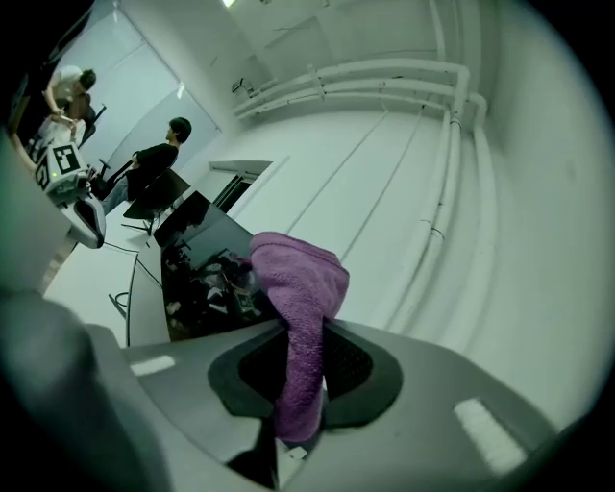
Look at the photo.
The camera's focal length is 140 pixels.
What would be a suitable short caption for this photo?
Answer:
Gripper holding a purple cloth indoors
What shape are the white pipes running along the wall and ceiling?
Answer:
They are long, rounded tubes with bends in them.
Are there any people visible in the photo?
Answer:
Yes, people can be seen on the left side of the room.
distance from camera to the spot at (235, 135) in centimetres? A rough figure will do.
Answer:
Approximately 243 cm.
